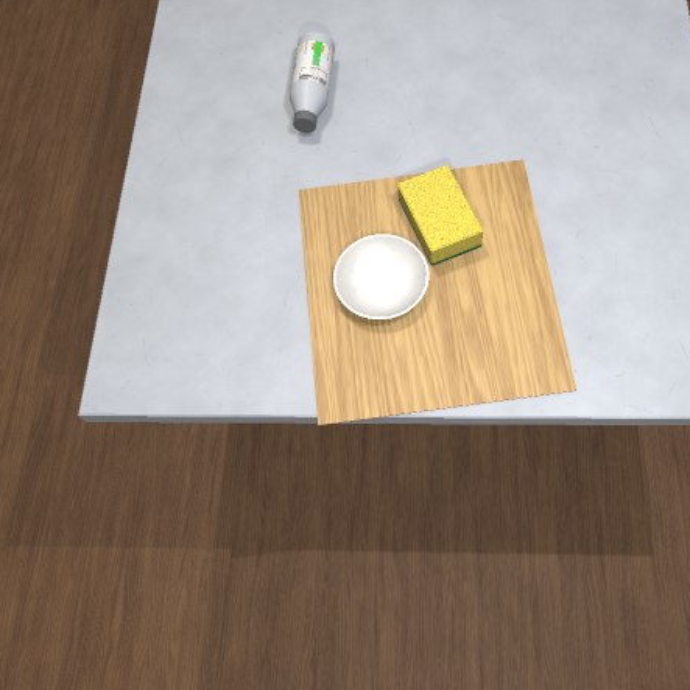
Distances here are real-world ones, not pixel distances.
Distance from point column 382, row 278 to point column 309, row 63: 31.4 centimeters
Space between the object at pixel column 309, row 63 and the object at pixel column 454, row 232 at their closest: 14.7 centimeters
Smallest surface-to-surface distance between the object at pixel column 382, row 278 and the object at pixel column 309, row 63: 17.9 centimeters
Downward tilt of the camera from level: 67 degrees
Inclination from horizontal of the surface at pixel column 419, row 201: 0 degrees
